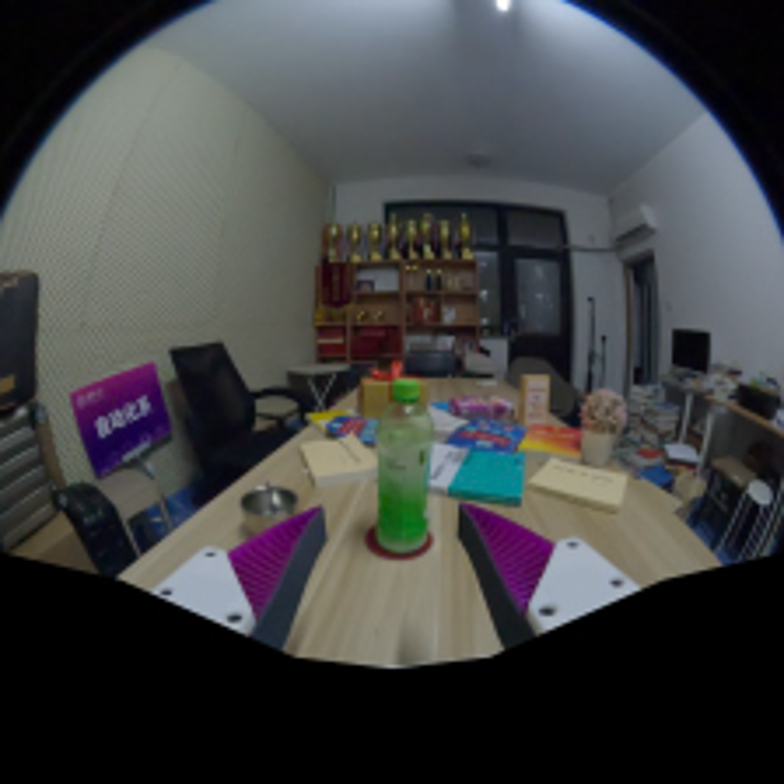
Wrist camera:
Let's figure out how wide the green bottle seen at (x=404, y=474) is. Answer in a sentence.
Width-wise, the green bottle seen at (x=404, y=474) comes in at 5.1 cm.
nearer the camera? the dark red coaster seen at (x=400, y=554) or the wooden table seen at (x=369, y=603)
Answer in a sentence.
Of the dark red coaster seen at (x=400, y=554) and the wooden table seen at (x=369, y=603), the one in front from the camera's view is the wooden table.
How far from the camera would you say the metal bowl seen at (x=271, y=505) is? Answer in a sentence.
The metal bowl seen at (x=271, y=505) has a depth from the camera of 34.6 cm.
